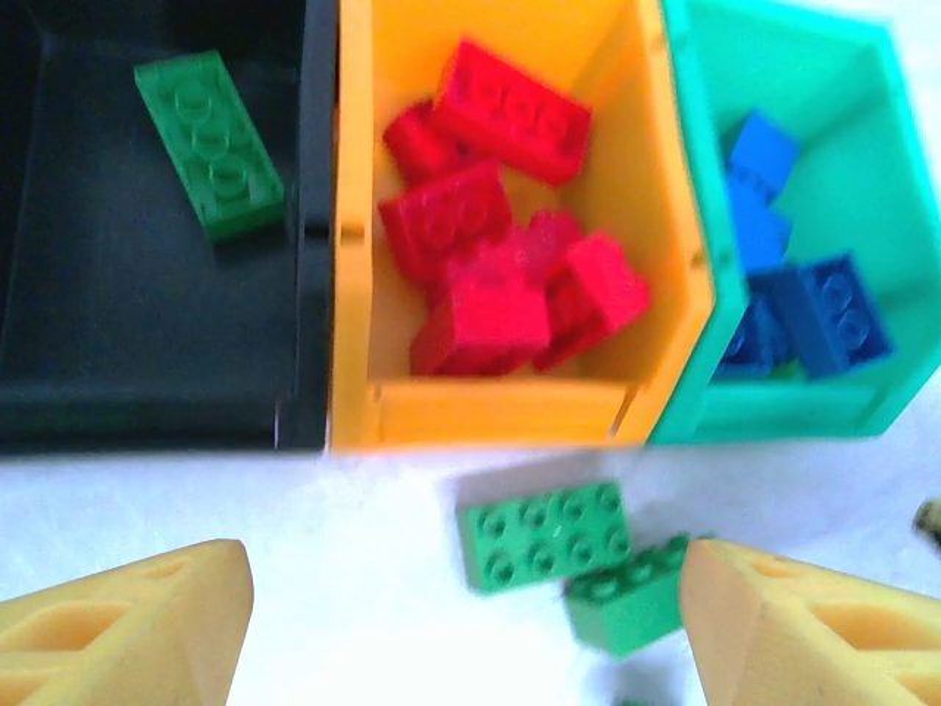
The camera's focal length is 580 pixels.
Operator: Going by the picture, should the green bin at (722, 221) be shifted right or left to make it more off-centre?
Robot: Right
Operator: If this photo were placed immediately to the right of another photo, would the black bin at (147, 339) be closer to the join than to this photo's outer edge?
Robot: Yes
Operator: Is the green bin at (722, 221) closer to the image's right edge than to its left edge?
Robot: Yes
